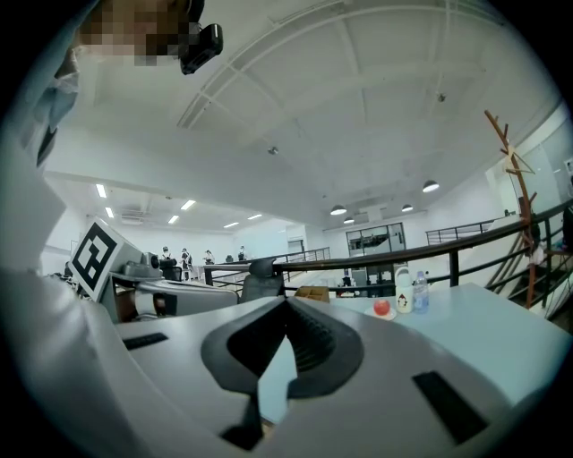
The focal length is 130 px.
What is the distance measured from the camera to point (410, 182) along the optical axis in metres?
3.941

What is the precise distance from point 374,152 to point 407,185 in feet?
8.372

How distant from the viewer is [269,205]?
3.533 m

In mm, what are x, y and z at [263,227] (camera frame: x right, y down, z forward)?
(-1113, -102, 5907)

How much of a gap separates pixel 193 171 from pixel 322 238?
5306 millimetres

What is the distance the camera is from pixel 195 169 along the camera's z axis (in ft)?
6.734

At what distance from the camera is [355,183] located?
14.556 ft

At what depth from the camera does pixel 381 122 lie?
214.8cm

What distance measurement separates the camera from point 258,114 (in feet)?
6.485

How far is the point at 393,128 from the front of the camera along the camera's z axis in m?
2.226

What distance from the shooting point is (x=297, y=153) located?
3083mm

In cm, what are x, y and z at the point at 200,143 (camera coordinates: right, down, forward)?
(-168.6, -166.4, 206.5)

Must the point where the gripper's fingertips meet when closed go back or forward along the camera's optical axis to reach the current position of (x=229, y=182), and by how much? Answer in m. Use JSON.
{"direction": "forward", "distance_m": 2.501}

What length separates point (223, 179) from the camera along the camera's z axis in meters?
2.494

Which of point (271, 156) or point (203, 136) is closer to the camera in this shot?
point (203, 136)

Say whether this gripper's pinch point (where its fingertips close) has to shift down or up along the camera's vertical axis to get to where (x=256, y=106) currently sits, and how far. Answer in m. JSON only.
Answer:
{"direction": "up", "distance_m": 2.201}

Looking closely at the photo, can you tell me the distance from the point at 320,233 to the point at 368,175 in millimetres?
3045

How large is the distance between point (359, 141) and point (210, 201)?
3.649m

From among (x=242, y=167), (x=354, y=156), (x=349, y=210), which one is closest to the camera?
(x=242, y=167)

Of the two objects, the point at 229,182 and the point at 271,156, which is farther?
the point at 271,156

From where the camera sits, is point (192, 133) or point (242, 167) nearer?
point (192, 133)

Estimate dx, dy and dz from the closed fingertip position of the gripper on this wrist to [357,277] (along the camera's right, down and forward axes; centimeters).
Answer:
(348.1, 236.3, 608.1)

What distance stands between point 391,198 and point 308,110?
4.971 meters

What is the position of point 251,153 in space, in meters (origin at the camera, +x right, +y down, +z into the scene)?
(-0.898, -1.831, 2.910)

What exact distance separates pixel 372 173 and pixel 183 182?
5.138 metres

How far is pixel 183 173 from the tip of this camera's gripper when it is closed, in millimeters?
2726

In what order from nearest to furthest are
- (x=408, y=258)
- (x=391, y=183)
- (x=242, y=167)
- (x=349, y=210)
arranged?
(x=408, y=258)
(x=242, y=167)
(x=391, y=183)
(x=349, y=210)
